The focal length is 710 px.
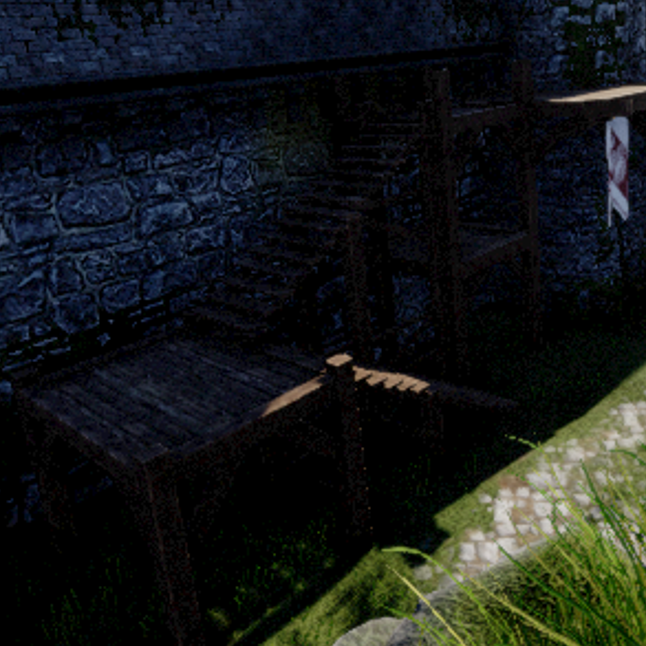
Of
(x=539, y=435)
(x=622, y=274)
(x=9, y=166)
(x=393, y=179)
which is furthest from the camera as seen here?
(x=622, y=274)

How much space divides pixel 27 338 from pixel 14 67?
456 centimetres

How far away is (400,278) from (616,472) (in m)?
8.26

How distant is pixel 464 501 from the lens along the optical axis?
12.1 meters

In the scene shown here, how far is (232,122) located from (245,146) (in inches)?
23.4

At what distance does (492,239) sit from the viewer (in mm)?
16545

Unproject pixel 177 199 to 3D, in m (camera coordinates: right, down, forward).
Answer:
(-2.84, -2.50, 14.08)

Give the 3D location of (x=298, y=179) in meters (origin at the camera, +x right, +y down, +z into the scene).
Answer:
(-0.52, -3.32, 15.95)

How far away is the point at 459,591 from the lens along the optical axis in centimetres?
333

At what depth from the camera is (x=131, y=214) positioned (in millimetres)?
13528

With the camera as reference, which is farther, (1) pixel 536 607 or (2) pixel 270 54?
(2) pixel 270 54

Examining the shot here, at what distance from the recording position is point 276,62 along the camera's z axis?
1423cm

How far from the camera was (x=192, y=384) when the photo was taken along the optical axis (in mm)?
10815

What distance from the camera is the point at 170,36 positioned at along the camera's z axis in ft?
41.6

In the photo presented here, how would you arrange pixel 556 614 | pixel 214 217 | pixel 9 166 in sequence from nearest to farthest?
1. pixel 556 614
2. pixel 9 166
3. pixel 214 217

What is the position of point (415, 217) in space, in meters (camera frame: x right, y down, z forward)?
(2.55, -2.93, 18.83)

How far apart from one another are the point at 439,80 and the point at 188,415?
7890mm

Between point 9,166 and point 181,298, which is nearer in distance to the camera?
point 9,166

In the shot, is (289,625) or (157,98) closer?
(289,625)

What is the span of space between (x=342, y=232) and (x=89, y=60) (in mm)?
5208

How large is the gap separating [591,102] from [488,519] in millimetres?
8588

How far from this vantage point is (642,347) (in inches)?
648

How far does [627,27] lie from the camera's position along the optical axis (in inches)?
753
